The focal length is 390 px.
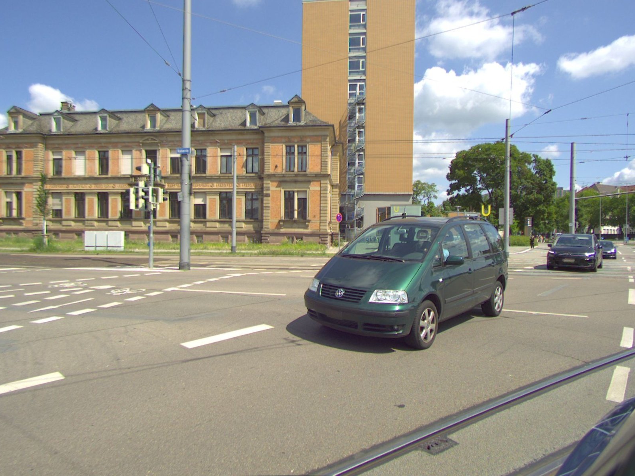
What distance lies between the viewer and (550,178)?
247 ft

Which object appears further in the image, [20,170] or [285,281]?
[20,170]

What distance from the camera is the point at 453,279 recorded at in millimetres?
5767

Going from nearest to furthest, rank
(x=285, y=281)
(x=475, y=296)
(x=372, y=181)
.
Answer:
1. (x=475, y=296)
2. (x=285, y=281)
3. (x=372, y=181)

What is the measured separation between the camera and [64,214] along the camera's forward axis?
38765 mm

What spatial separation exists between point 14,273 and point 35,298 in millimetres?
6339

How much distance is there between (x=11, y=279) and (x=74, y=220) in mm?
31328

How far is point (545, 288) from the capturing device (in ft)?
35.7

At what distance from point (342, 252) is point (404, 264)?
134 centimetres

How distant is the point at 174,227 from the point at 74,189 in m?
11.5

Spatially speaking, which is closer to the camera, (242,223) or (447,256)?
(447,256)

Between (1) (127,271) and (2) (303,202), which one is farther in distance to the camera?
(2) (303,202)

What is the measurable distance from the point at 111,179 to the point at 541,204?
77.9 meters

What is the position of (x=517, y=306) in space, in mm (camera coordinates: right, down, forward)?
(4069, 1338, 8388)

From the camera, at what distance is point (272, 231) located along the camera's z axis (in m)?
36.2

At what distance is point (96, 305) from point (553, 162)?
85.5 m

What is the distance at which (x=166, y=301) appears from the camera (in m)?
8.07

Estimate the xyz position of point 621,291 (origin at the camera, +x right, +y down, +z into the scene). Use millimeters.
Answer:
(7792, 1321, 10776)

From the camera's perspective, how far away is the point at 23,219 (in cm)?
3825

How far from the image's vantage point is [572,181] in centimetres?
4137

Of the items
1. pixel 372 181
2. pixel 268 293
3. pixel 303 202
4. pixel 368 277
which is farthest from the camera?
pixel 372 181

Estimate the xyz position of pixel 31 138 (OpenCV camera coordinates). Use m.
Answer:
(-29.17, -9.76, 38.09)

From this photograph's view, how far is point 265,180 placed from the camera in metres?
36.2
